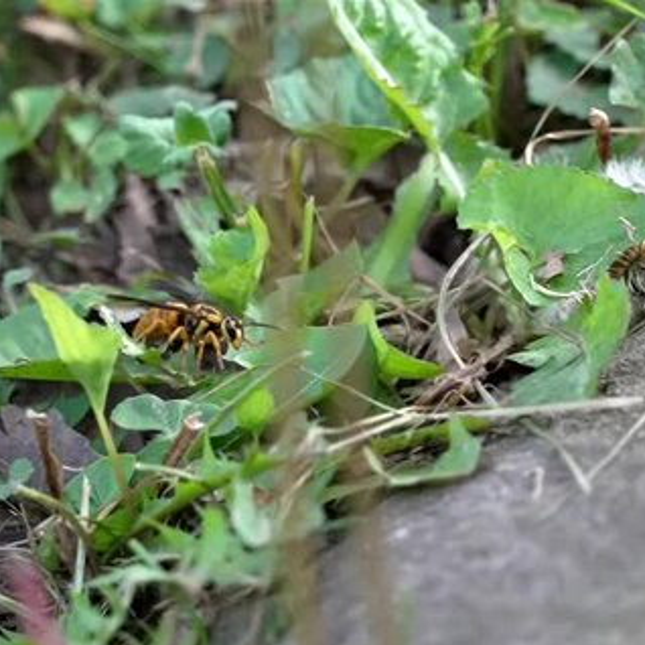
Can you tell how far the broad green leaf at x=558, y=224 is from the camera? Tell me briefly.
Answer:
Its depth is about 33.1 cm.
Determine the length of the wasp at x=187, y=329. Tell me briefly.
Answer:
It's about 1.8 cm long.
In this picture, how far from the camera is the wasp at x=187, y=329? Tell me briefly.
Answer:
34.8 cm.
